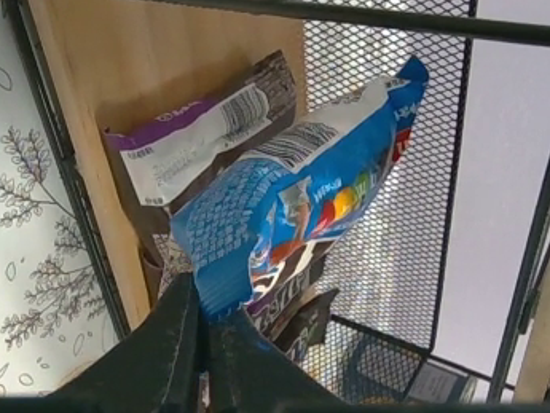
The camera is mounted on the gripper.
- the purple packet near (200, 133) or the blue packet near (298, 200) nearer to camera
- The blue packet.
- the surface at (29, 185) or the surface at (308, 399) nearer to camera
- The surface at (308, 399).
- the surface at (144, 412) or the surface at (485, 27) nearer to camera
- The surface at (144, 412).
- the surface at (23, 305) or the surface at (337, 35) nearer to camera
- The surface at (23, 305).
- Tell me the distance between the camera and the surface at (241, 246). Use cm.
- 11.7 centimetres.
